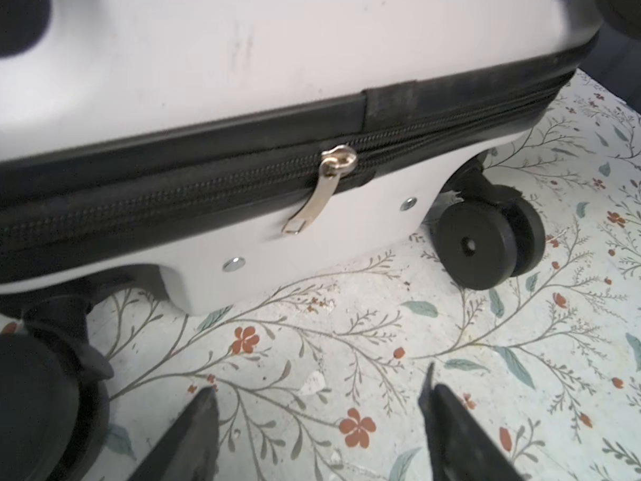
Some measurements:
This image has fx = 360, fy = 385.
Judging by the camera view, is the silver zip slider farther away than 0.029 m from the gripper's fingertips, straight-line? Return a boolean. True
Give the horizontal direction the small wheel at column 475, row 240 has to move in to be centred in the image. Left.
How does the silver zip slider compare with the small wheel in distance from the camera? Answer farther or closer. Closer.
